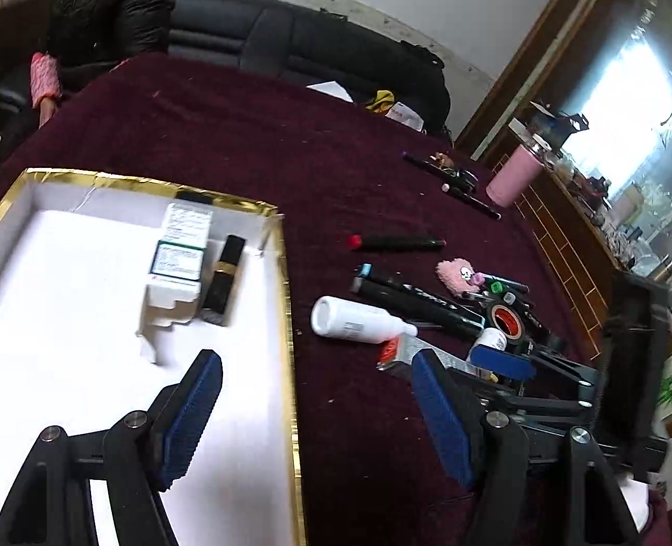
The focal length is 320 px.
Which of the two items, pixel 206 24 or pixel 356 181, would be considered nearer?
pixel 356 181

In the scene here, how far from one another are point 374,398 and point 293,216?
189mm

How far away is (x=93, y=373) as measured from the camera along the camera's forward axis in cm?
14.8

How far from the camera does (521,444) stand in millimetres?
61

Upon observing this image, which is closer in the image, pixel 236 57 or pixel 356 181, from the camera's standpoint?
pixel 356 181

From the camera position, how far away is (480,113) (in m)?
1.429

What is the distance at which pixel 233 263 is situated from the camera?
0.745 feet

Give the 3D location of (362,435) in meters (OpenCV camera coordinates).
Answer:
(0.021, 0.117, 0.208)

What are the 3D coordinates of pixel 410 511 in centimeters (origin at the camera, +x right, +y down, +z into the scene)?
(5.8, 17.5, 18.2)

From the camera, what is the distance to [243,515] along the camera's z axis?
141 millimetres

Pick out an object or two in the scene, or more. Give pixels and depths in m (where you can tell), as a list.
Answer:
- black lipstick [224, 281]: 0.216 m
- white bottle [354, 320]: 0.235 m
- black jacket [115, 10]
- black sofa [312, 52]: 1.125 m
- medicine carton [180, 255]: 0.190 m

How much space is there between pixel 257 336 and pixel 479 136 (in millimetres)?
1719

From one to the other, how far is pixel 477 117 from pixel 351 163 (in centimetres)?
143.1

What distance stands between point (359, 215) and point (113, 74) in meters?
0.459

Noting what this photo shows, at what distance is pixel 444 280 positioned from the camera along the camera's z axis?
350 millimetres

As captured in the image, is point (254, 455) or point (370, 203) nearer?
point (254, 455)

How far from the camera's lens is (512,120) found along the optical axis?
1223mm

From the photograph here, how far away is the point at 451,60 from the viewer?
1.388 meters
